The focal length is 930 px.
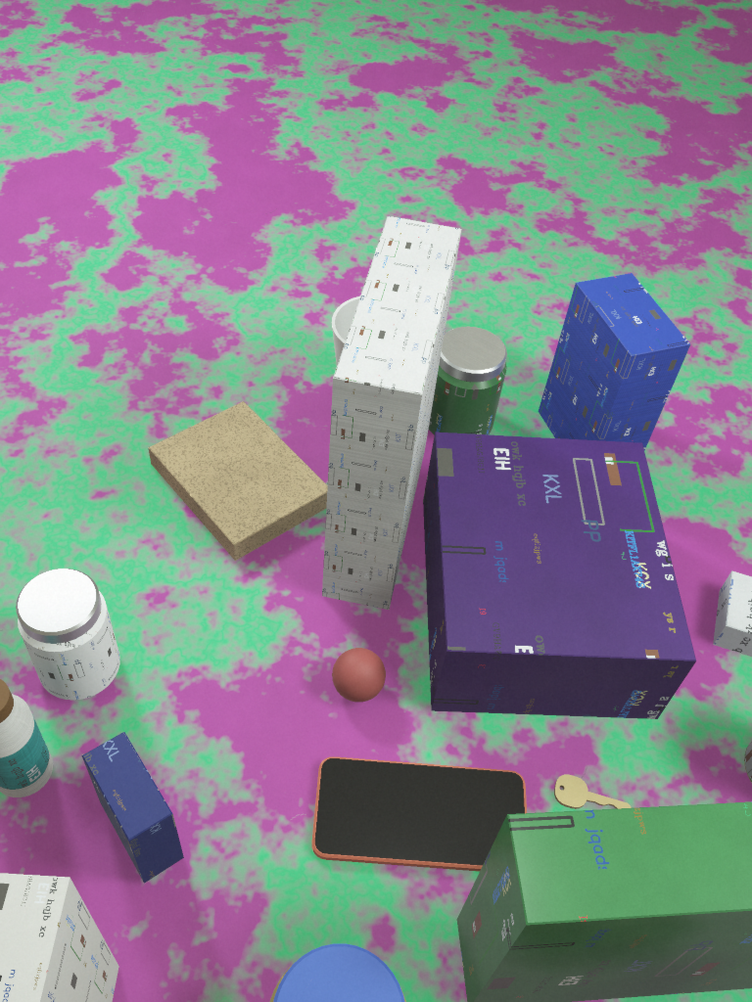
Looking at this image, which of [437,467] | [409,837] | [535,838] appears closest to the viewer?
[535,838]

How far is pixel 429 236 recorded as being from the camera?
0.722m

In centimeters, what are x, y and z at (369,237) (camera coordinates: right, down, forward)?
(-0.8, -32.8, 115.7)

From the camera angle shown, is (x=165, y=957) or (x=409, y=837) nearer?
(x=165, y=957)

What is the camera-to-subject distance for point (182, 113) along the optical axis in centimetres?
131.3

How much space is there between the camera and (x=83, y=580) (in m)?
0.687

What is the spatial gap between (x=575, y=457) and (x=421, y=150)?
26.56 inches

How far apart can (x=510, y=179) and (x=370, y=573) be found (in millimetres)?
727

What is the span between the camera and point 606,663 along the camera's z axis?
0.690 metres

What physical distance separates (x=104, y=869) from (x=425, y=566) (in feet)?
1.187

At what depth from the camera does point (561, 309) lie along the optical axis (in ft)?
3.585

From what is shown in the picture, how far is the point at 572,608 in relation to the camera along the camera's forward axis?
708 mm

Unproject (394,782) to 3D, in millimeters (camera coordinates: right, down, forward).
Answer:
(14, 212, 700)

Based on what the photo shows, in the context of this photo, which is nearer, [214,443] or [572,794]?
[572,794]

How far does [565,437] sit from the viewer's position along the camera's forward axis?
0.934 m

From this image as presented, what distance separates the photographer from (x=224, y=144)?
1.270 meters

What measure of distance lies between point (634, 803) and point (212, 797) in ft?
1.048

